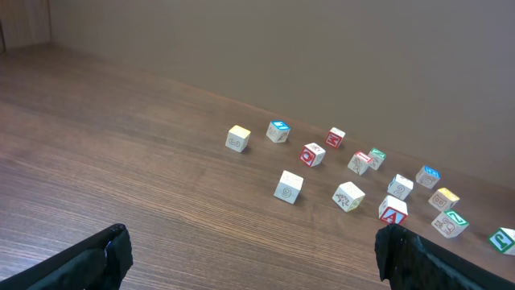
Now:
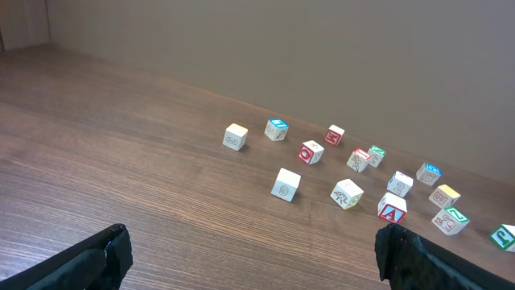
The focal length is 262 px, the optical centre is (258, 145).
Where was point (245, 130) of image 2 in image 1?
[248, 132]
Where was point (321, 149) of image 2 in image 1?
[322, 151]
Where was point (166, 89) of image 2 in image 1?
[168, 90]
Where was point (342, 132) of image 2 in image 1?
[343, 135]
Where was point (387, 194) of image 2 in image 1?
[388, 197]
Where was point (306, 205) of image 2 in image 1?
[308, 208]
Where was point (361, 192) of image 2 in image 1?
[363, 194]
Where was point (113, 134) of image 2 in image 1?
[116, 135]
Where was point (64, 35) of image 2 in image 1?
[66, 35]
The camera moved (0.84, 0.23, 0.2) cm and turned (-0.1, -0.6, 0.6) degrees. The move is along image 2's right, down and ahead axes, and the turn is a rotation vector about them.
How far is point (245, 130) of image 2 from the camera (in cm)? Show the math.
In image 1: (248, 132)
Lens distortion: small
With the camera's turn undone = (248, 132) rotated by (0.1, 0.6, -0.6) degrees = (251, 132)
Parallax in x = 251 - 245 = 6 px, too small to triangulate
Depth by eye ≈ 43.5 cm
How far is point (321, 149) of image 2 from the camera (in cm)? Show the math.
In image 1: (322, 151)
Lens distortion: small
With the camera's turn undone = (322, 151) rotated by (0.1, 0.6, -0.6) degrees = (325, 150)
Parallax in x = 325 - 321 = 4 px, too small to triangulate
Depth by eye ≈ 45.9 cm
